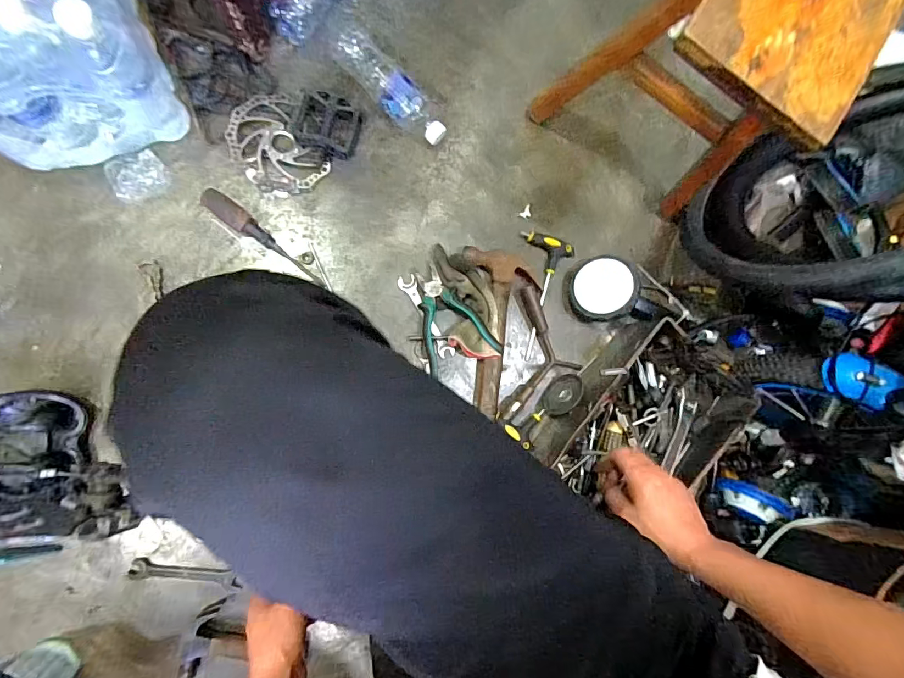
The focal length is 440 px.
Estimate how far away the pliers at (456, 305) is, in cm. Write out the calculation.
Opposite edges: (416, 279), (502, 353)
Actual size parallel to the image plane ≈ 18.2 cm
Size in the image = sqrt((502 - 416)^2 + (353 - 279)^2) = 113 px
Distance = focal length * actual size / size in the image = 440 * 18.2 / 113 = 70.9 cm
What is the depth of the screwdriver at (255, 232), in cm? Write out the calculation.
Opposite edges: (202, 191), (324, 285)
Actual size parallel to the image plane ≈ 23.5 cm
Size in the image = sqrt((324 - 202)^2 + (285 - 191)^2) = 154 px
Distance = focal length * actual size / size in the image = 440 * 23.5 / 154 = 67.1 cm
